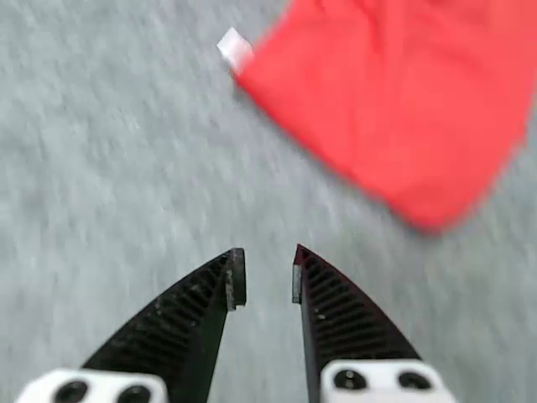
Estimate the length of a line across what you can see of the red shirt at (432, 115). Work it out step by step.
Real span: about 14.3 cm
Endpoints: (268, 115), (529, 115)
Apparent span = 529 - 268 = 261 px
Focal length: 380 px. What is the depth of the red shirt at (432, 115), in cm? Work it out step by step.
Distance from the camera = focal length * real span / apparent span = 380 * 14.3 / 261 = 20.8 cm
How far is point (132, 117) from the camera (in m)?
0.214
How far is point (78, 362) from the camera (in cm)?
20.4
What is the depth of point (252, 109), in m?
0.217
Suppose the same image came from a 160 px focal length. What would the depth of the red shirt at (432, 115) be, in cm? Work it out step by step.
Distance from the camera = focal length * real span / apparent span = 160 * 14.3 / 261 = 8.8 cm
